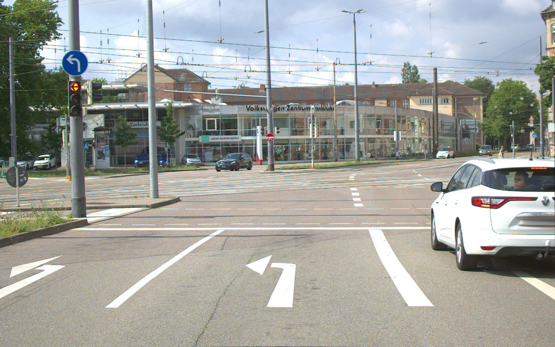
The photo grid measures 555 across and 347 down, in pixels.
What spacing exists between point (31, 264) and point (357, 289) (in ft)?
15.5

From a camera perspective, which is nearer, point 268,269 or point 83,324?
point 83,324

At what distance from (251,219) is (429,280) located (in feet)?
35.6

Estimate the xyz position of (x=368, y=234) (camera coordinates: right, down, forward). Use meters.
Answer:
(1.74, 1.19, 18.43)

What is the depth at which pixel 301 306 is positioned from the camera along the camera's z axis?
9771 mm

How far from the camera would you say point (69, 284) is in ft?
36.9

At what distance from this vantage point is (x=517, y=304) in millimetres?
10073

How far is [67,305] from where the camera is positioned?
979 cm

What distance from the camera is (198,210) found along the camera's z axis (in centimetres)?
2595

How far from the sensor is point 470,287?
11.2 m

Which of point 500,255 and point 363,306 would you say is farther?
point 500,255

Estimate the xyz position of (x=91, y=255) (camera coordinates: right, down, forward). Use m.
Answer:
(-2.67, 1.23, 14.37)

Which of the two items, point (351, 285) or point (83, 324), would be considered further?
point (351, 285)

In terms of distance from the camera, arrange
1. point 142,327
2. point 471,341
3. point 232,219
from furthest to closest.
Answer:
point 232,219 > point 142,327 > point 471,341

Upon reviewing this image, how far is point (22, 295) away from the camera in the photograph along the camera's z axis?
34.3 ft

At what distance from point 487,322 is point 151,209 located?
17.6m

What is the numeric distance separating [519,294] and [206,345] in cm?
424

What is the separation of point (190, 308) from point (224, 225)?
10.8 metres

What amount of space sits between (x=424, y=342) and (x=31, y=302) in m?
4.14

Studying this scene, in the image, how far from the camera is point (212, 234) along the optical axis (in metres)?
18.2

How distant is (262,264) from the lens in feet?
44.0

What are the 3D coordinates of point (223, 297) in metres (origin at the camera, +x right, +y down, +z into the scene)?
(-0.55, 1.34, 10.41)

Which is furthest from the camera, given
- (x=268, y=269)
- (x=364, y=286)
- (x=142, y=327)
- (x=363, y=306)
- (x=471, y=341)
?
(x=268, y=269)
